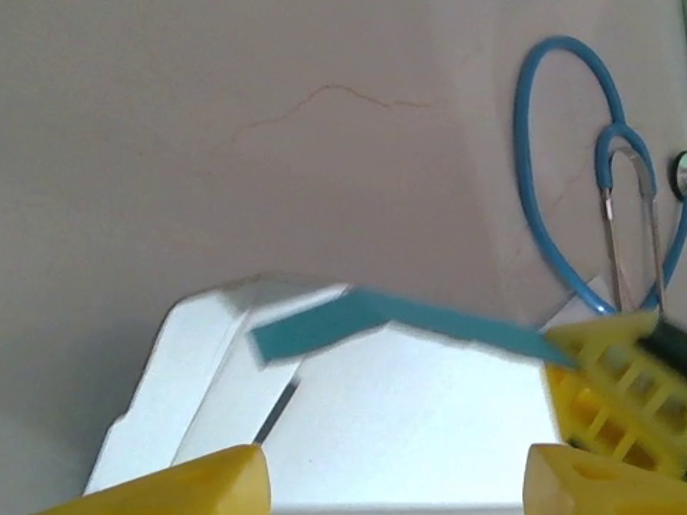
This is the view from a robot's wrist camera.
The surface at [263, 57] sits 28 cm from the camera.
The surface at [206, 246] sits 25 cm from the camera.
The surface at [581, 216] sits 39 cm from the camera.
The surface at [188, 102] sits 26 cm from the camera.
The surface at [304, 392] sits 26 cm from the camera.
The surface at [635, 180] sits 43 cm from the camera.
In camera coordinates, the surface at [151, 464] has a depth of 23 cm.
